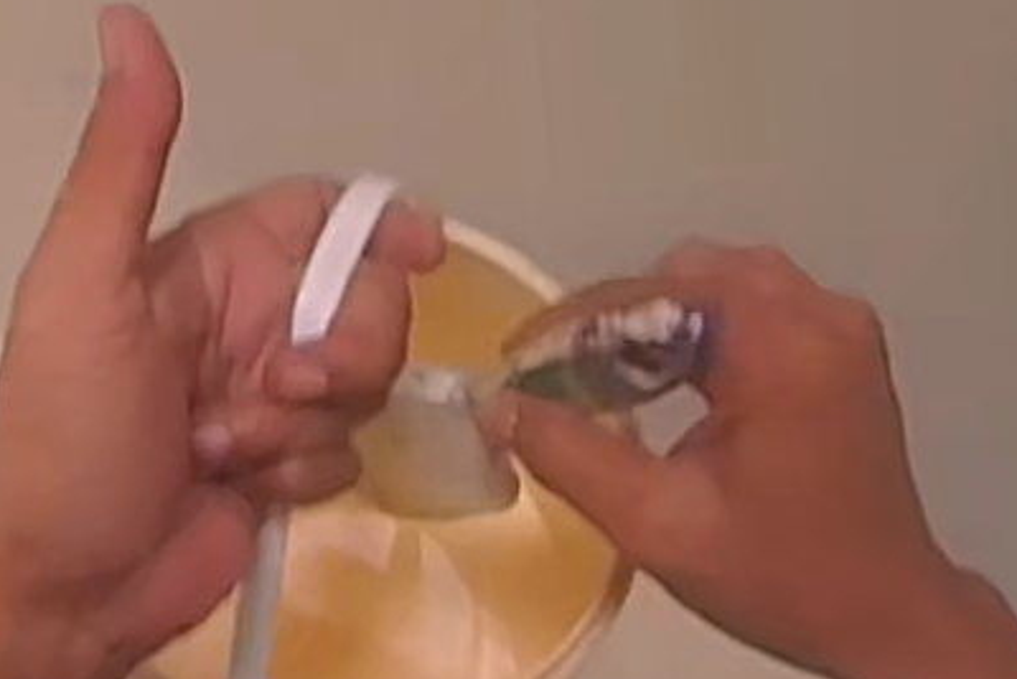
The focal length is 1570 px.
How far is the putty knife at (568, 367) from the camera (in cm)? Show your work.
Opposite edges: (355, 447), (703, 353)
Actual span across the line of sight ≈ 10.2 cm
Apparent span = sqrt((703 - 355)^2 + (447 - 353)^2) = 360 px
Depth = focal length * actual span / apparent span = 1570 * 10.2 / 360 = 44.5 cm
